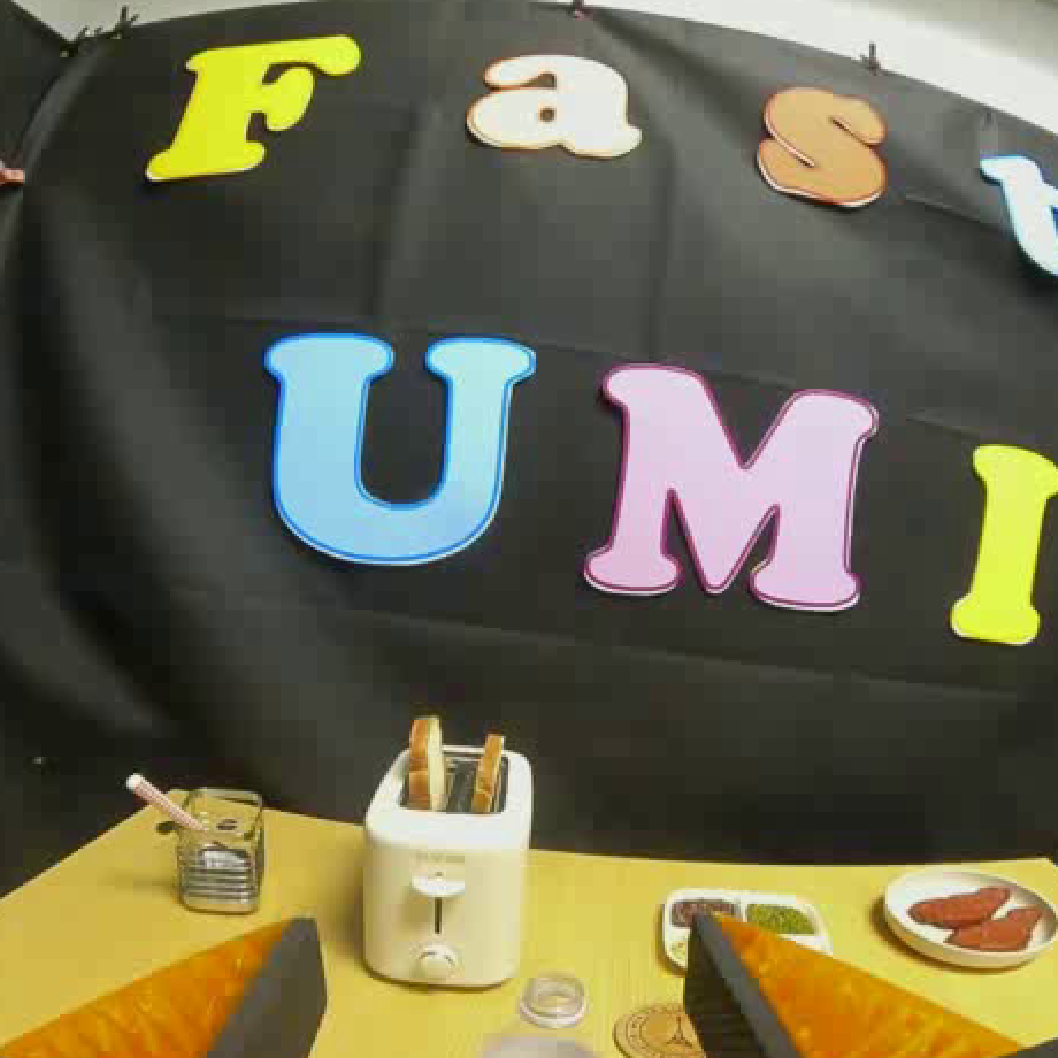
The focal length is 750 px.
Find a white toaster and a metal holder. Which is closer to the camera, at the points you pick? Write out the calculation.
White toaster: pixel (447, 868), depth: about 49.9 cm
Metal holder: pixel (224, 847), depth: about 58.2 cm
Comparison: 49.9 < 58.2
Closer to the camera: white toaster
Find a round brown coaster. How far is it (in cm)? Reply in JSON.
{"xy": [663, 1036], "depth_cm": 47.6}
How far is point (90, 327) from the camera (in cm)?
77.4
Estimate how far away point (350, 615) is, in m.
0.852
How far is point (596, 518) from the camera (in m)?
0.850
